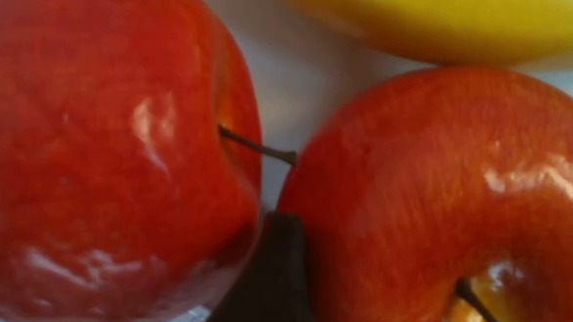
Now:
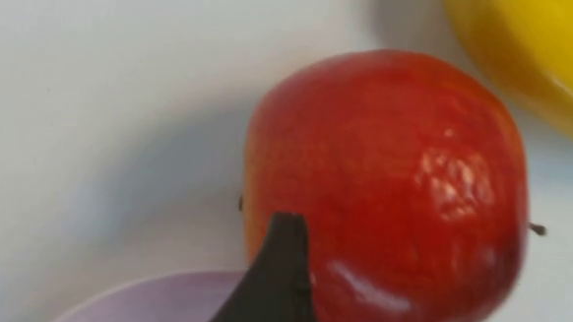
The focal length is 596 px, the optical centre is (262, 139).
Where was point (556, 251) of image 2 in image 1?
hidden
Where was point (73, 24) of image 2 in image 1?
out of view
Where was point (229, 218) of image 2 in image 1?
hidden
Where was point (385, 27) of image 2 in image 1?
out of view
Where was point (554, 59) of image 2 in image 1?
out of view
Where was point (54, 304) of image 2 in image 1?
out of view
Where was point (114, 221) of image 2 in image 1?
out of view
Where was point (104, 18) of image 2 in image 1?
out of view
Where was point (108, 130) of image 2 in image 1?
out of view
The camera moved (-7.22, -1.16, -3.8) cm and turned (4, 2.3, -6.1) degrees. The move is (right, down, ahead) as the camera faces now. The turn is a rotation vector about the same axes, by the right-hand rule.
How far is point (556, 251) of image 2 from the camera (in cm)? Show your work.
Same point in image 1: hidden, so can't triangulate
Depth by eye ≈ 21.2 cm
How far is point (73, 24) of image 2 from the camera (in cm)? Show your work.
Same point in image 1: out of view, so can't triangulate
Depth by eye ≈ 20.2 cm
